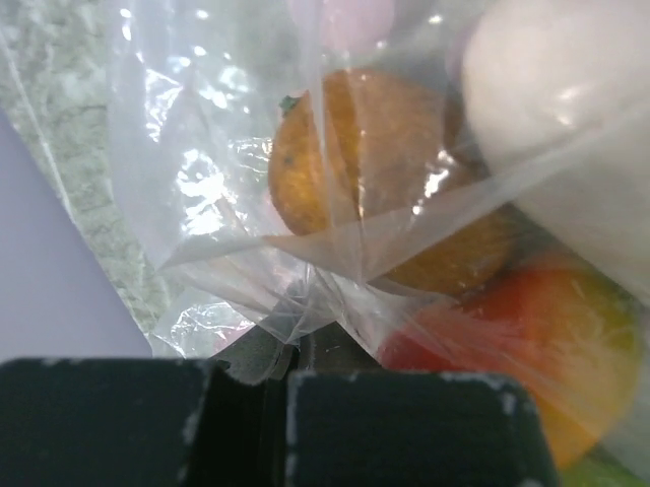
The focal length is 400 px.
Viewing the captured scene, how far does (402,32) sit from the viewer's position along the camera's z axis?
0.117 m

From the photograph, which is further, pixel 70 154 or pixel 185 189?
pixel 70 154

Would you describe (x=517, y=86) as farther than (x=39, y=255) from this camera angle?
No

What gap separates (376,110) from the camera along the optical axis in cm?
11.7

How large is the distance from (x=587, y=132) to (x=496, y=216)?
3.2 centimetres

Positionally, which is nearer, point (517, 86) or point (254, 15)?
point (517, 86)

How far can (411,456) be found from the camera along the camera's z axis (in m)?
0.029

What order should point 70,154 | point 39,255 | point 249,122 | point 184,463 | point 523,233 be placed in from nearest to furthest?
point 184,463
point 523,233
point 249,122
point 70,154
point 39,255

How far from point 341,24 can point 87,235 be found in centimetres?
22.6

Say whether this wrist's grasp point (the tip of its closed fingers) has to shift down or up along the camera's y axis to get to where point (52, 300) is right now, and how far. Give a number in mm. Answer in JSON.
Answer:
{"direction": "down", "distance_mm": 21}

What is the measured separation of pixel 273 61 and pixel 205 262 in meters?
0.112

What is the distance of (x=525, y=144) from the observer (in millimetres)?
108

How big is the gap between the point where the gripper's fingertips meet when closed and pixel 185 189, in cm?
9.1

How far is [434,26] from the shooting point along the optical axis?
11.2 cm

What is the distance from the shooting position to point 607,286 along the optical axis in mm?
124

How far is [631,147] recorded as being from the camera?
0.099 meters

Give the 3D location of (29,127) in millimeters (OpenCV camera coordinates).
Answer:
(-171, -69, 229)

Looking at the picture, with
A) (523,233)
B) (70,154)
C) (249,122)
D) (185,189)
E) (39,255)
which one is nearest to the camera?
(523,233)

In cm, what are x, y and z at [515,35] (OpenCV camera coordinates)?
(4.9, -5.4, 10.0)

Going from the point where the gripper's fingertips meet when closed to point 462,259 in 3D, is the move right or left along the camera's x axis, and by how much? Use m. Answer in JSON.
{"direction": "right", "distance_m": 0.050}

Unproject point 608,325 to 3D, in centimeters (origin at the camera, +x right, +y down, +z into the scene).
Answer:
(8.7, 2.4, 12.0)

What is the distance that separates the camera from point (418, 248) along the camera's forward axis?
0.414 feet

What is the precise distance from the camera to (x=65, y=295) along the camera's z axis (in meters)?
0.285

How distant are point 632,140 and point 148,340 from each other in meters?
0.313

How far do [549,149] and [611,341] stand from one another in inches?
2.44

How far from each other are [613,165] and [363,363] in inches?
3.33

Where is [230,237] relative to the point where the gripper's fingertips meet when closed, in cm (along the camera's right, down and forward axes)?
(-4.0, -2.2, 4.7)
